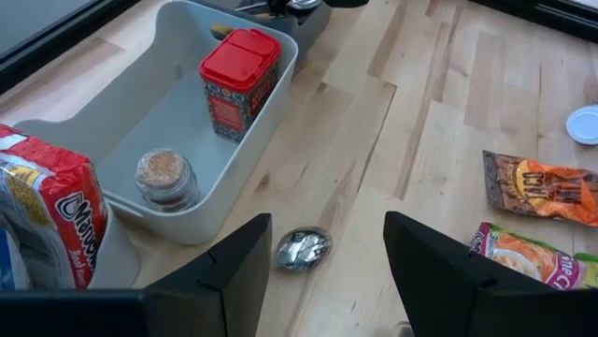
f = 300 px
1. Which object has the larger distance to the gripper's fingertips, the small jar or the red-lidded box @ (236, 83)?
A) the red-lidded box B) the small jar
A
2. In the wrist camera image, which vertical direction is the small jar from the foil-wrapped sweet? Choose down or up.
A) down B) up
B
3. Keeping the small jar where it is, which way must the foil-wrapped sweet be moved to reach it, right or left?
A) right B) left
B
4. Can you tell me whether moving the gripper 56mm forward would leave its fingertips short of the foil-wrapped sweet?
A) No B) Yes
B
